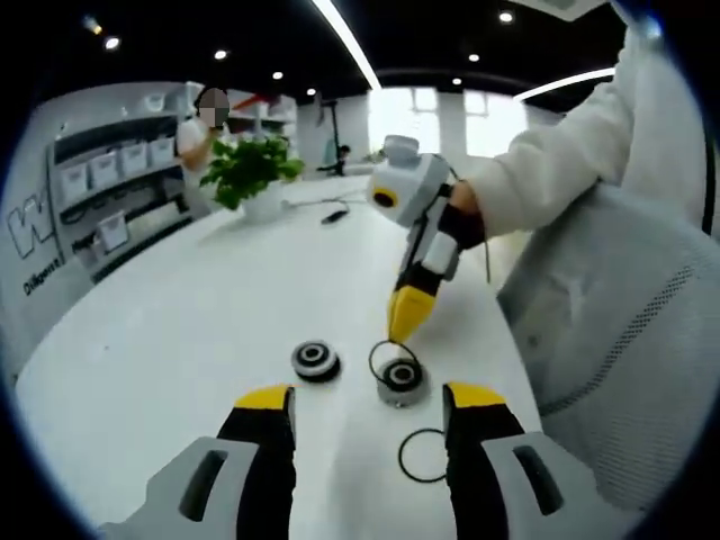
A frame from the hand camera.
Q1. closer one? pixel 359,118 / pixel 279,141
A1. Between pixel 359,118 and pixel 279,141, the one more in the foreground is pixel 279,141.

Q2. Calculate the distance from pixel 390,412 to pixel 279,141.
A2. From pixel 390,412 to pixel 279,141 it is 80 cm.

Q3. Determine whether pixel 542,258 is located at a distance greater than 50 cm from the camera.
A3. No

Q4. So how far away from us is pixel 435,266 in this picture?
A4. From where the picture was taken, pixel 435,266 is about 19 cm away.

Q5. Say the depth of pixel 261,146.
A5. Pixel 261,146 appears at a camera distance of 62 cm.

